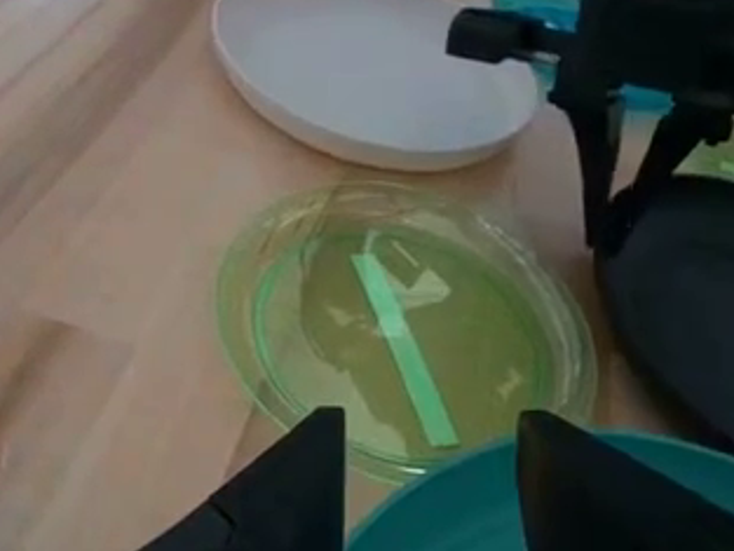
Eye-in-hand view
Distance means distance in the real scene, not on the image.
Straight-line distance, pixel (x=291, y=359) to pixel (x=52, y=12): 0.254 m.
Of pixel (x=463, y=94) and pixel (x=578, y=226), the shallower in depth is pixel (x=578, y=226).
The distance between the lens and pixel (x=517, y=116) is 0.445 m.
From the lens, pixel (x=357, y=430) is about 0.274 m away.
Pixel (x=646, y=343) is at a depth of 0.332 m.
The distance from the camera to pixel (x=52, y=12) comes out to 0.413 m.
